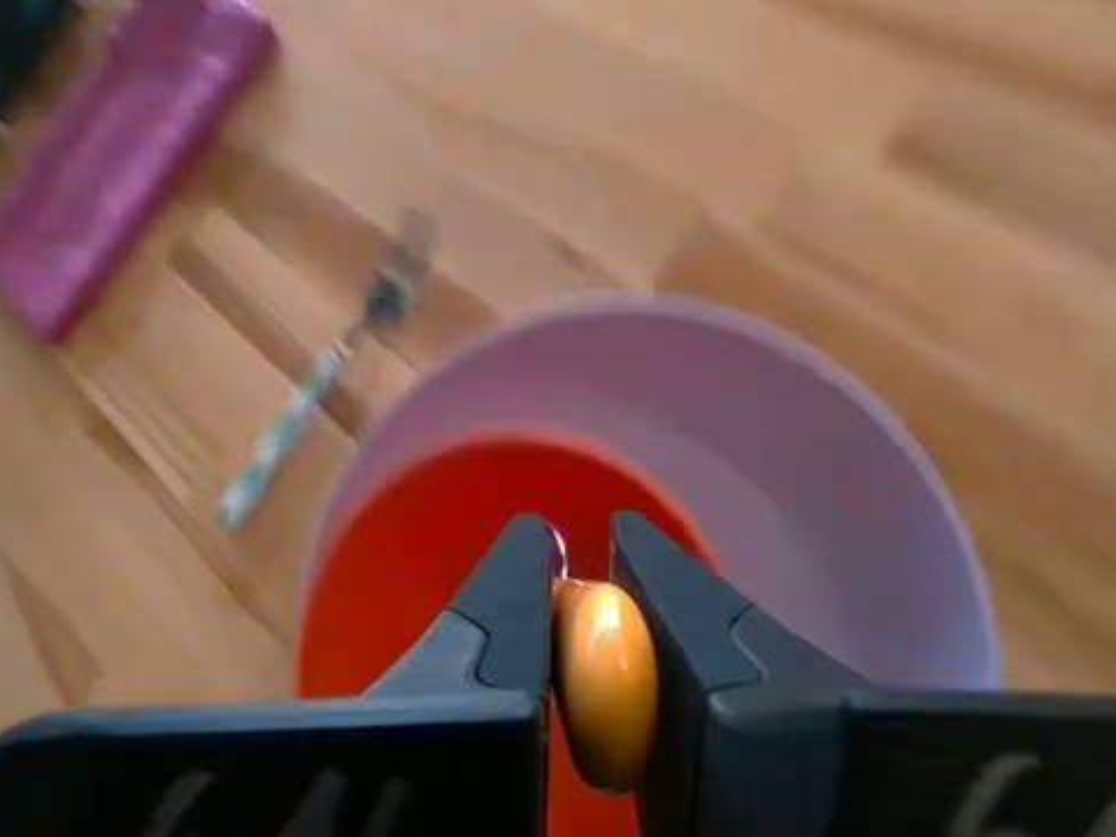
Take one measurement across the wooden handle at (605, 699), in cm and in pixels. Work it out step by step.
Actual size ≈ 2.1 cm
Endpoints: (605, 582), (605, 791)
Apparent size = 791 - 582 = 209 px
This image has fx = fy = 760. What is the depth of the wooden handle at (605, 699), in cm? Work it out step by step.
Distance = focal length * actual size / apparent size = 760 * 2.1 / 209 = 7.6 cm
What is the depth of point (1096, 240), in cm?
26.3
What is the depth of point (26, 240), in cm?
48.0
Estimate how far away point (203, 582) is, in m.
0.384
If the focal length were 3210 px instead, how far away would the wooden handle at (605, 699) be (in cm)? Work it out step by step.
Distance = focal length * actual size / apparent size = 3210 * 2.1 / 209 = 32.3 cm
